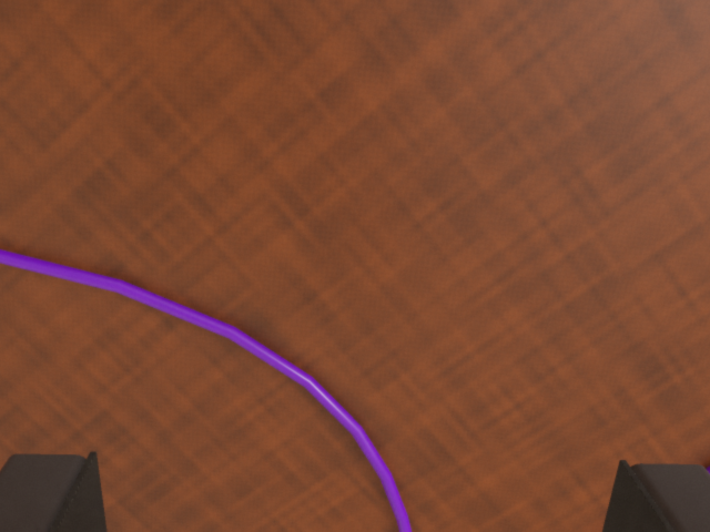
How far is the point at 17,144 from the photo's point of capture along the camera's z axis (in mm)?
188

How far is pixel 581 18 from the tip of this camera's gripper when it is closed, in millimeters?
145

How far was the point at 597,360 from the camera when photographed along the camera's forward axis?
0.215 m

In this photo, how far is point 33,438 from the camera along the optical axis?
0.224m

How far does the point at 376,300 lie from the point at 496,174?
0.179 ft

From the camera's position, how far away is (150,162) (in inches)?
7.50

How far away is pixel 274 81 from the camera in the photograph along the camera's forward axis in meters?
0.183

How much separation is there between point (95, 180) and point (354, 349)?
9.9 cm

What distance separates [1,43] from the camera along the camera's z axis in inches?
7.02

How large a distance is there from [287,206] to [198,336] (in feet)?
0.181

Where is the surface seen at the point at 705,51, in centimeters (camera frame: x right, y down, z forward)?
(9.8, -6.0, 18.2)

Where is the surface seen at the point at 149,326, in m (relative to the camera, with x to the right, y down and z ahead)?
(-0.069, 0.020, 0.209)

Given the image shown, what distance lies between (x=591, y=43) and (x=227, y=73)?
4.08 inches

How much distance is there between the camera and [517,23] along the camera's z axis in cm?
17.9

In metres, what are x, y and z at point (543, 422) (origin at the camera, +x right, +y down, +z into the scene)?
(0.065, 0.054, 0.223)

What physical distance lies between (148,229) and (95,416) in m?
0.074

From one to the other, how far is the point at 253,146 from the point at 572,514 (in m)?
0.175

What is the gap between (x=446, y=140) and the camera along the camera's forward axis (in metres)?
0.190

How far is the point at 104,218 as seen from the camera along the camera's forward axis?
196 millimetres
